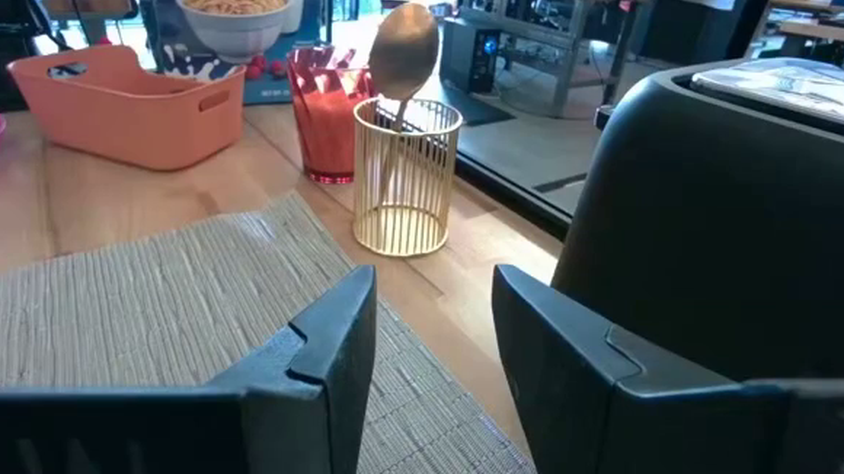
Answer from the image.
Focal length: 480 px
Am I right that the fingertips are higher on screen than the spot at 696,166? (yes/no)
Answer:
No.
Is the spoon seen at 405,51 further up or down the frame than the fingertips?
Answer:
Up.
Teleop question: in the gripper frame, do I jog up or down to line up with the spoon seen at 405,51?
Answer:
Up.
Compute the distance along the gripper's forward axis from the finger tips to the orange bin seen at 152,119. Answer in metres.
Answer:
Approx. 0.339 m.
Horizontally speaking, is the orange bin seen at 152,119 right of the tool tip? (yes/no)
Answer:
No
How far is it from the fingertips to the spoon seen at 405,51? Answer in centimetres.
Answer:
Approximately 21.8 cm.
